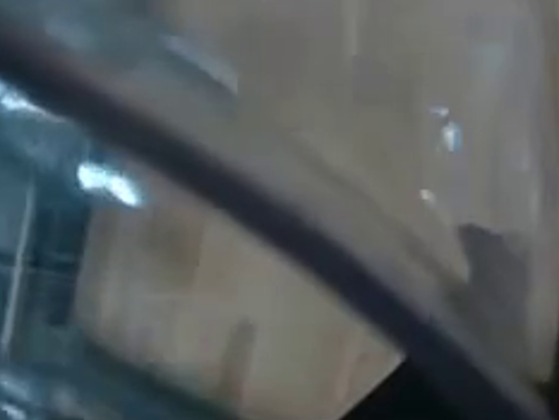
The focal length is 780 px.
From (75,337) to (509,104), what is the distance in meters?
0.257

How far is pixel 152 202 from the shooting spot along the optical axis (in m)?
0.403

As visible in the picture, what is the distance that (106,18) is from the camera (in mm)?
369

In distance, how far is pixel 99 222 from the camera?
1.370 feet

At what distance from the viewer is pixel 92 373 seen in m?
0.437

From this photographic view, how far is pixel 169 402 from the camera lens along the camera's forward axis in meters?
0.426

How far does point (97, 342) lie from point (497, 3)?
0.883 ft

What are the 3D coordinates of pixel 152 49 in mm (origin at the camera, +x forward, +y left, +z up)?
(369, 55, 73)

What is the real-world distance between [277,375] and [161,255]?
82 millimetres

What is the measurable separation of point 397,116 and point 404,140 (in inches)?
0.42

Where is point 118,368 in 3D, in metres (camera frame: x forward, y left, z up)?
(0.435, 0.077, -0.080)

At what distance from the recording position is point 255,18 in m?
0.348

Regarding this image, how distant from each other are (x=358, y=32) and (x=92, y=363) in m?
0.225

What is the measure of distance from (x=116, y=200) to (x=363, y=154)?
0.136 metres

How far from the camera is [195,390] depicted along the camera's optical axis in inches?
16.41

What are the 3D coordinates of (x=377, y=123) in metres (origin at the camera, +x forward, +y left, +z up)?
(0.332, -0.042, 0.037)

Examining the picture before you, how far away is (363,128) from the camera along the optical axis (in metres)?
0.335

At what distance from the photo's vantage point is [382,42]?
1.058 ft
